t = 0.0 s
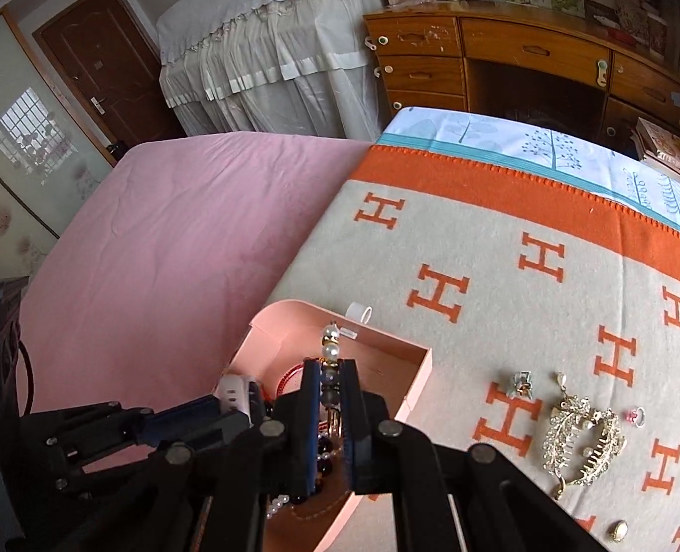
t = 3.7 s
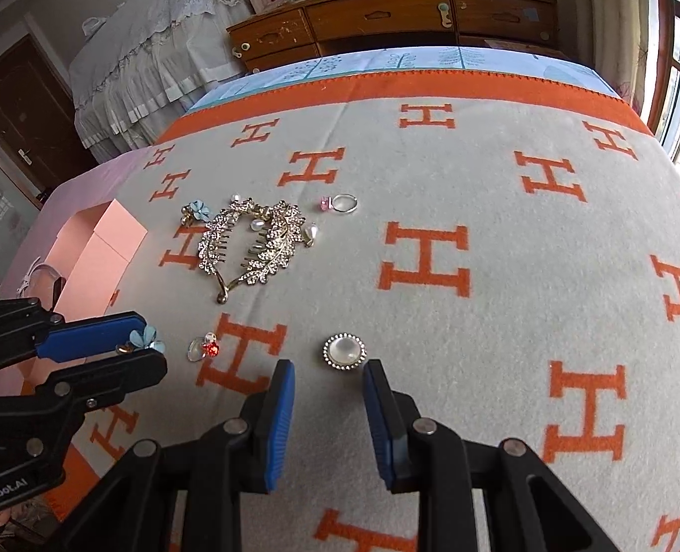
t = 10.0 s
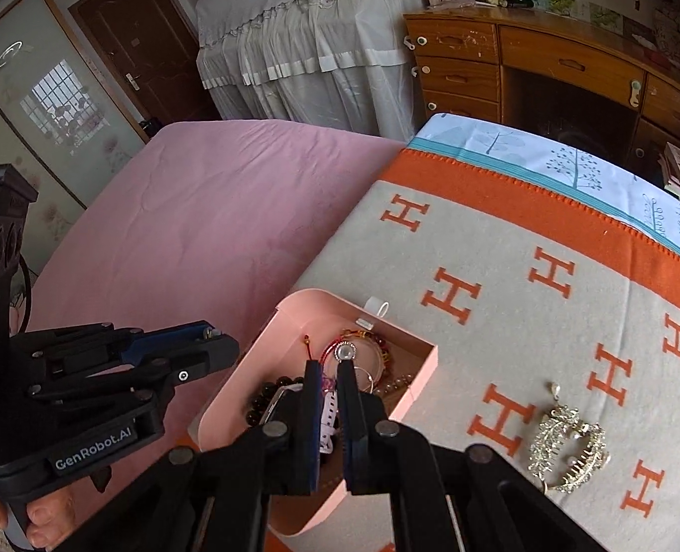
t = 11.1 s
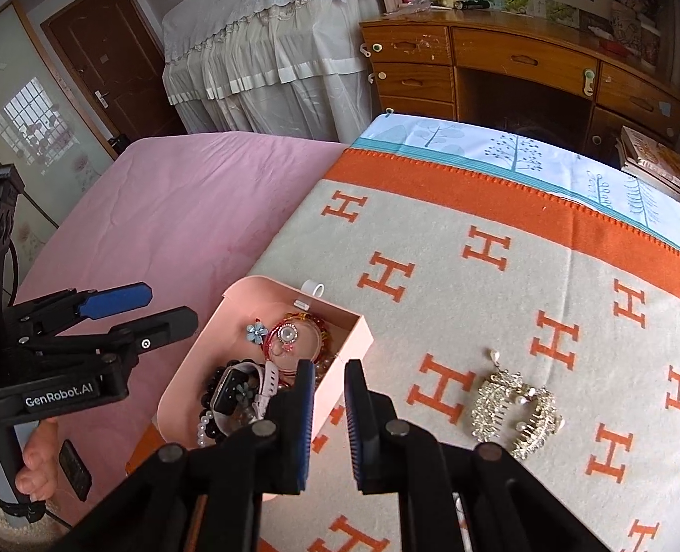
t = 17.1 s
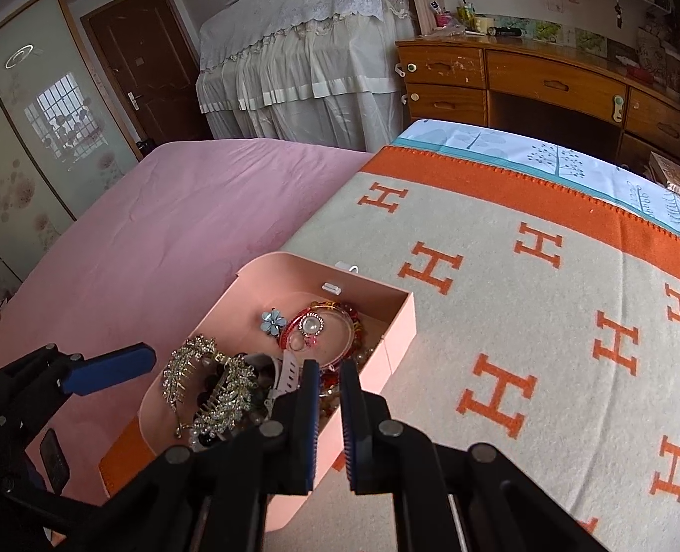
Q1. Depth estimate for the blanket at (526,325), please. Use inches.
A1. 7.5 inches

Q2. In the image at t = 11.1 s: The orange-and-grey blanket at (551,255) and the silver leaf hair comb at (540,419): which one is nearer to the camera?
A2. the silver leaf hair comb

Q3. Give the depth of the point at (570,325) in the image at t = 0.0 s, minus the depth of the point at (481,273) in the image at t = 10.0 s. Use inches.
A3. -2.8 inches

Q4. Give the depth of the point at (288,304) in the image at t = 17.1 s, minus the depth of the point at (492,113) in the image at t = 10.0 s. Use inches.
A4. -25.8 inches

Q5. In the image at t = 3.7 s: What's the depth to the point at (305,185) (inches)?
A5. 8.2 inches

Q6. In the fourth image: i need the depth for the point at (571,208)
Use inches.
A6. 10.9 inches

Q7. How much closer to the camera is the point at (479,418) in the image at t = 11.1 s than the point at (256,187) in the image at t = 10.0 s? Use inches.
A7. 19.2 inches

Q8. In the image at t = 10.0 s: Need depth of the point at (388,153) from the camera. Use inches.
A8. 23.7 inches

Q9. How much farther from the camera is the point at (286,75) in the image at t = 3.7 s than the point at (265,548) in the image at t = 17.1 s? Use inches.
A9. 9.9 inches

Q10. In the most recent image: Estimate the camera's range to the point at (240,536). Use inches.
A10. 1.6 inches

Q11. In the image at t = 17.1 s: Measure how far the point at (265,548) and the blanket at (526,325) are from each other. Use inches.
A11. 9.2 inches

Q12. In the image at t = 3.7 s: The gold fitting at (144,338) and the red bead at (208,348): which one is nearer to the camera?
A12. the gold fitting

